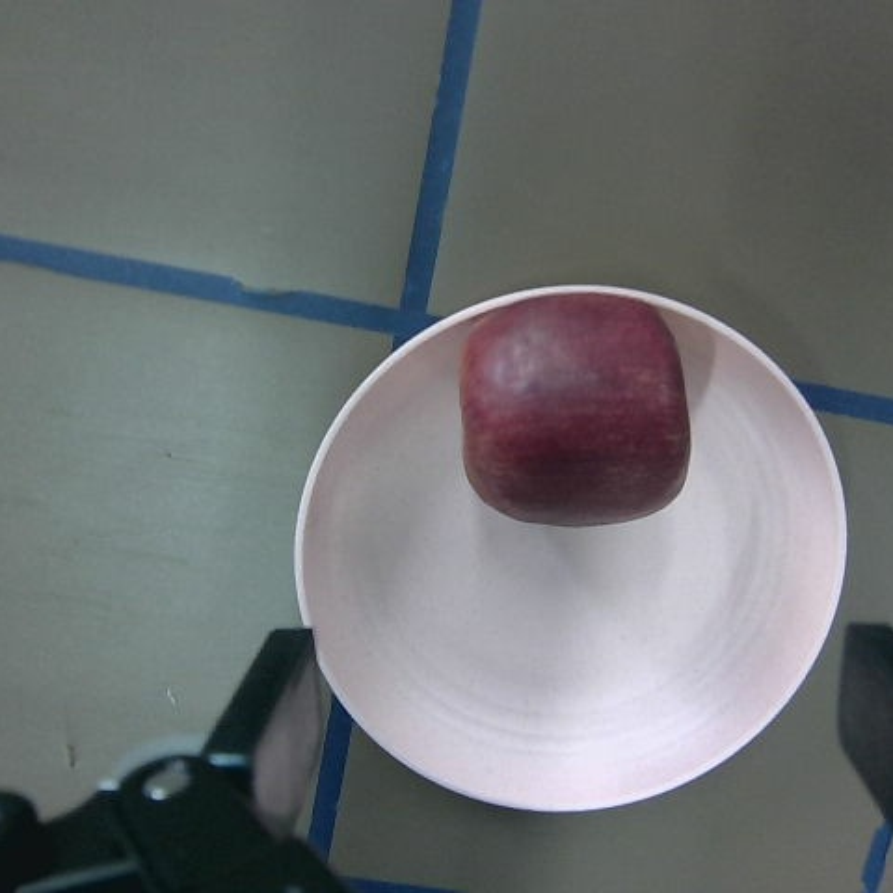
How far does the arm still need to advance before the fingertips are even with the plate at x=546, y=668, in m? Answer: 0.170 m
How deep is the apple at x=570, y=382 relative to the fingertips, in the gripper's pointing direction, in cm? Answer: 10.2 cm
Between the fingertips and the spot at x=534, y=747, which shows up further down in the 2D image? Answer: The spot at x=534, y=747
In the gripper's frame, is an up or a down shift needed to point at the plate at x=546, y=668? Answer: Down
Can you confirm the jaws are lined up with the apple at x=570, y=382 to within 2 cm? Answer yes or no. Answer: No
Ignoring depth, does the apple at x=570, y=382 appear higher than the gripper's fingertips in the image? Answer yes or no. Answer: Yes
